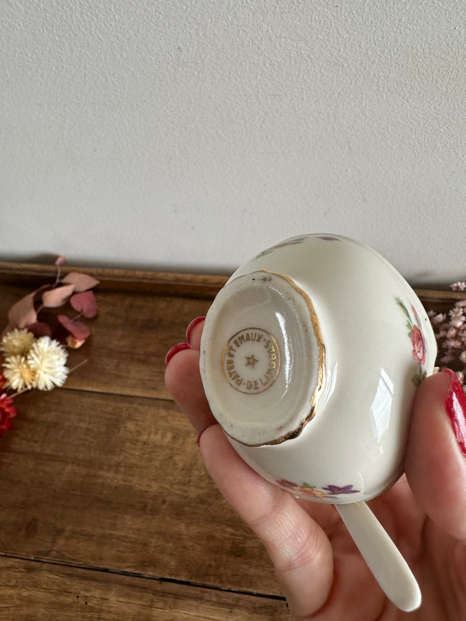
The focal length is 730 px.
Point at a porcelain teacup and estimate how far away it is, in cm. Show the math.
Position in the image: (318, 366)
Endpoints: (305, 236), (332, 502)
Size in pixels = √((332 - 305)² + (502 - 236)²) = 267 px
Actual size ≈ 6.6 cm
Distance from the camera = focal length × actual size / size in pixels = 730 × 6.6 / 267 = 18.0 cm
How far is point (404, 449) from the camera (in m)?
0.189
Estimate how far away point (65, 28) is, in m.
0.225
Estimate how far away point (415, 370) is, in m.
0.186
